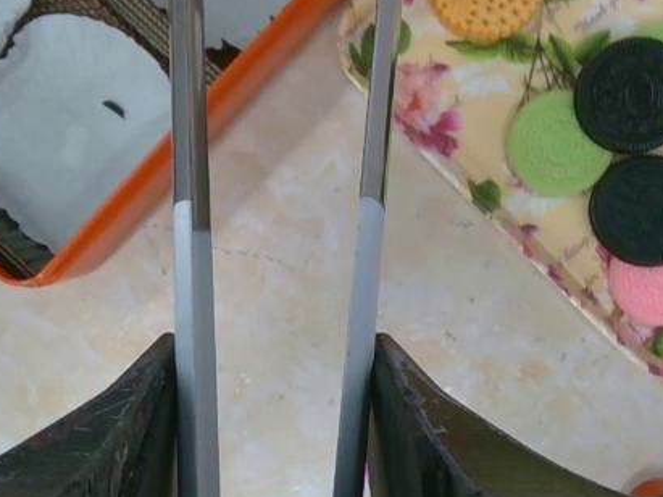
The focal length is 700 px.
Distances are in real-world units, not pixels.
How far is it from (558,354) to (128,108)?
8.55 inches

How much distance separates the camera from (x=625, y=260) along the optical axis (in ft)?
0.955

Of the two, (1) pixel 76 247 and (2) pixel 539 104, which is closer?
(1) pixel 76 247

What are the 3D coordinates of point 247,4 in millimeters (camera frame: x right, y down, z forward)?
(-35, -102, 289)

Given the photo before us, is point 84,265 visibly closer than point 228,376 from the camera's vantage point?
Yes

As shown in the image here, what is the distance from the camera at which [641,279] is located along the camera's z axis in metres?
0.303

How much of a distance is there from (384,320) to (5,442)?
0.592 ft

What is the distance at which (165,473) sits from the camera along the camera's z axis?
99mm

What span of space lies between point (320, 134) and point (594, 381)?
6.44 inches

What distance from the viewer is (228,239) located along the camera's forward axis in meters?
0.307

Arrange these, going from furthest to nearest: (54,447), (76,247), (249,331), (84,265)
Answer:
(249,331) → (84,265) → (76,247) → (54,447)

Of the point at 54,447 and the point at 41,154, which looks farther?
the point at 41,154

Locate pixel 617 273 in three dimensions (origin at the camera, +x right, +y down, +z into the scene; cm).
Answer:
(12.2, 1.1, 30.4)

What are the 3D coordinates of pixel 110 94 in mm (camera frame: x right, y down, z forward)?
(-95, -66, 296)

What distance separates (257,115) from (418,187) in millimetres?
77

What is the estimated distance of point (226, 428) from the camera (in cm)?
31.1

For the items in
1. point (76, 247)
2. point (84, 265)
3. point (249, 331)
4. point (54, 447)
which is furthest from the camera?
point (249, 331)

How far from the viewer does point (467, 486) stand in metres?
0.072

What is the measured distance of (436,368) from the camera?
0.312 m

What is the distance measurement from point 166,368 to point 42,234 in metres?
0.207

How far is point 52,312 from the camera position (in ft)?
1.002

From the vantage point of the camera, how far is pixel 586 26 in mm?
302

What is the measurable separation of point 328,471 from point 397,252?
10.3cm
